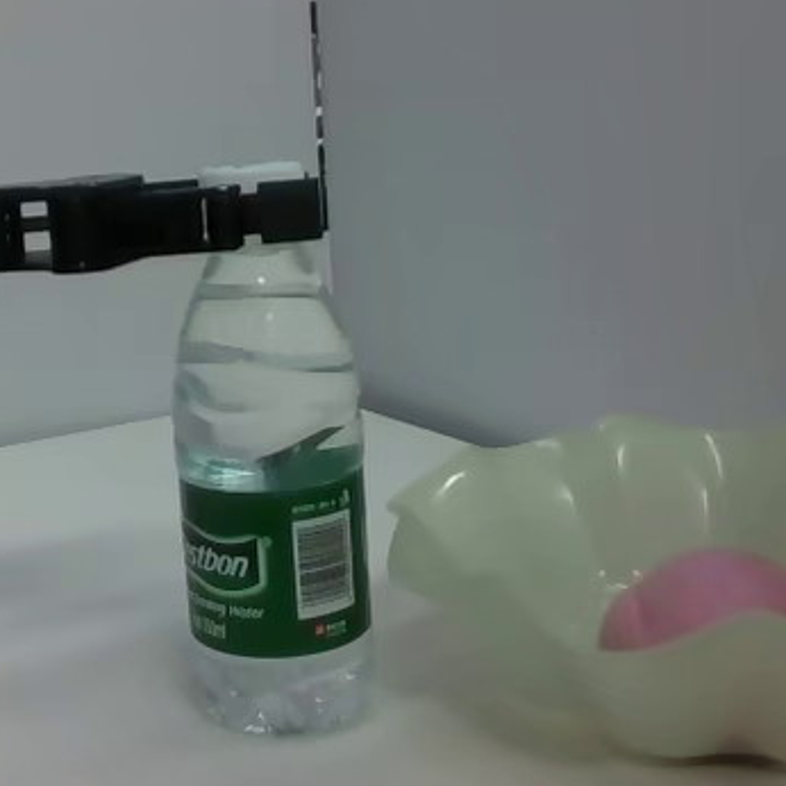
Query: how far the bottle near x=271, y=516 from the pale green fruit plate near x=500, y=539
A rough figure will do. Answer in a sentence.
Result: The 3D distance between the bottle and the pale green fruit plate comes to 5 inches.
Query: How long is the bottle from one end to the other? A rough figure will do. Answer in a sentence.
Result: Measured along its longest side, the bottle is about 6 inches.
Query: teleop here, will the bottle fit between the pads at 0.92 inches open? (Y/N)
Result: N
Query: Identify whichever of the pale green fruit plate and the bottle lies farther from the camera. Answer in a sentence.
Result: As for the pale green fruit plate and the bottle, the farther away is the pale green fruit plate.
